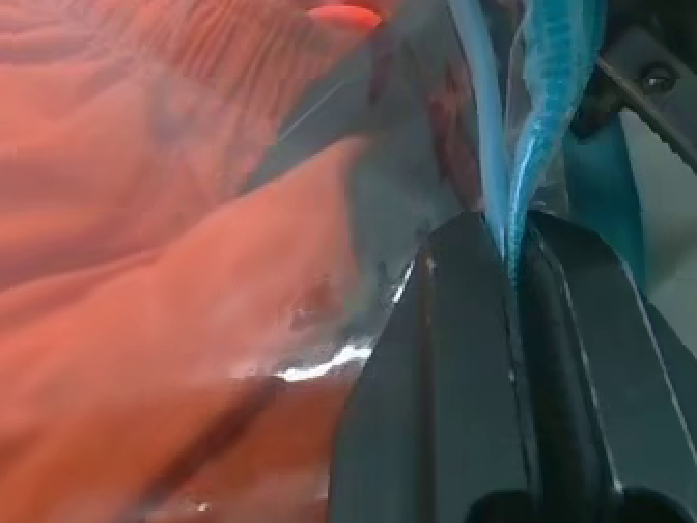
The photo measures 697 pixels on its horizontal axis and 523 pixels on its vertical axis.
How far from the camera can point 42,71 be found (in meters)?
0.208

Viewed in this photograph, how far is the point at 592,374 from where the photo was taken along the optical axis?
2.55 inches

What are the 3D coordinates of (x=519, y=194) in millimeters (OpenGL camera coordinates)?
(18, 7, -84)

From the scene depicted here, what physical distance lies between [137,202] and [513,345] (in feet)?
0.425

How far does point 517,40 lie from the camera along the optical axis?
10.0 centimetres

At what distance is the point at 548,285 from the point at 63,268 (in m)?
0.124

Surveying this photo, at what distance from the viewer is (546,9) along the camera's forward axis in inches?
3.80

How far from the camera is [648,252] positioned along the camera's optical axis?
17.7 centimetres

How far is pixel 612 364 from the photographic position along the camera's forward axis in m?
0.066

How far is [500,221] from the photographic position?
0.273 feet

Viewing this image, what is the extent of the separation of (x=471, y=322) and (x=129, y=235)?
0.122 meters

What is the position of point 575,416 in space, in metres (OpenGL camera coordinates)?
(0.018, -0.012, -0.065)

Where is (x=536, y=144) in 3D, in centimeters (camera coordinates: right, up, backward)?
(2.1, 1.3, -8.9)

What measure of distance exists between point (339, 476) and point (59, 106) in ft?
0.536

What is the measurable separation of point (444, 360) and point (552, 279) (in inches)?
0.61

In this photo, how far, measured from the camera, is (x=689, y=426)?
0.062 meters

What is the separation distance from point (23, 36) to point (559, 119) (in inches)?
6.79

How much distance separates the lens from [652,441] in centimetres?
6.1
